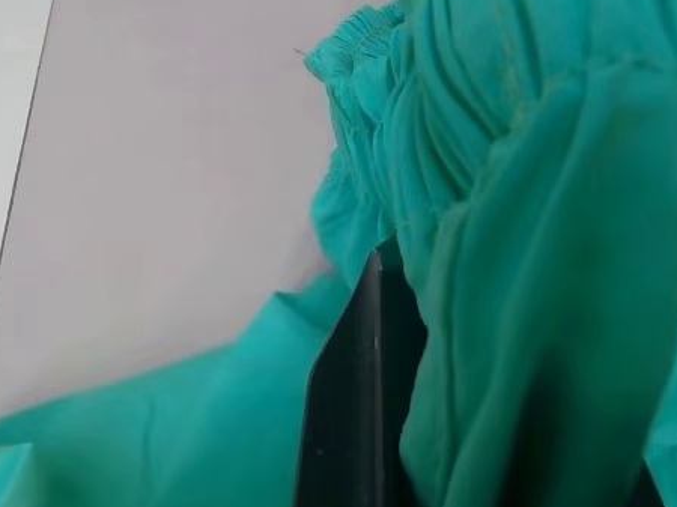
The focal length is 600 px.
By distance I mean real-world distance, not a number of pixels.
Pixel 181,81 lies at a distance from pixel 33,492 of about 17.4 centimeters.
Pixel 209,118 lies at a distance from pixel 83,158 of about 5.9 centimeters.
Pixel 301,163 lies at a distance from pixel 68,400 of about 11.7 centimeters.
From the look of it, pixel 301,163 is 23.7 centimeters from the camera.
The distance from the camera to pixel 83,158 is 26.2 centimeters.
The distance between the camera and pixel 209,118 comes out to 25.6 centimeters.
Seen from the camera, pixel 325,438 lies at a depth of 6.5 centimeters.
